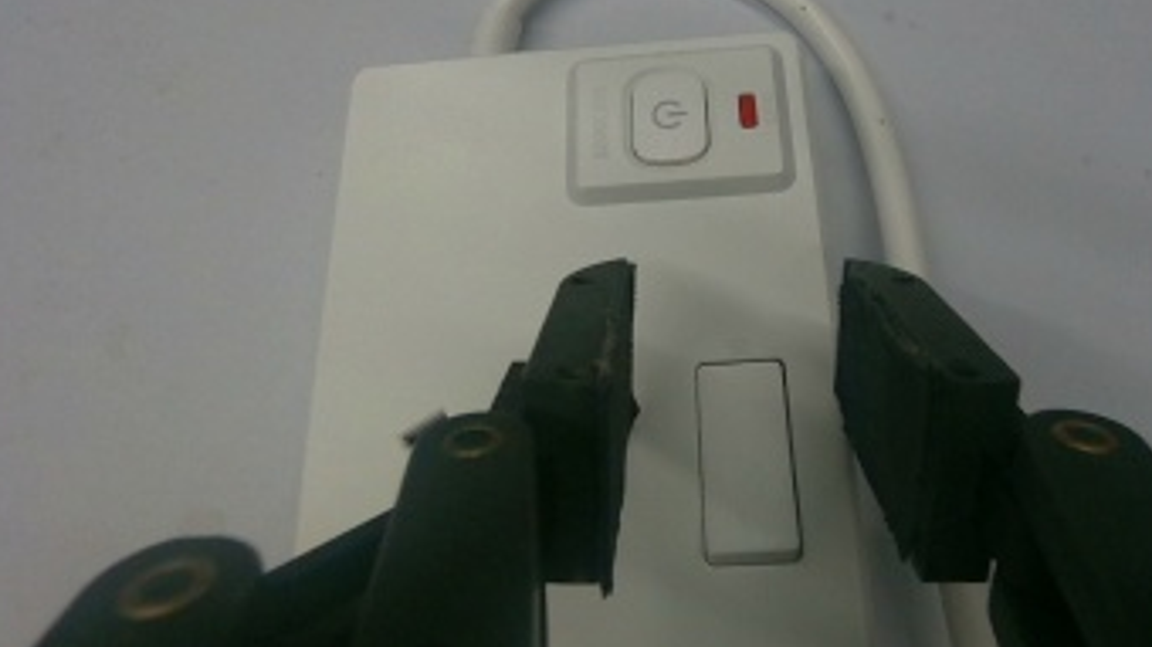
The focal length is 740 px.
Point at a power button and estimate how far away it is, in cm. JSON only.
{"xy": [665, 93], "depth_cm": 13.1}
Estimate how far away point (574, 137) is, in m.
0.131
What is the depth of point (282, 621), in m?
0.060
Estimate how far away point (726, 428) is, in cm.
11.3
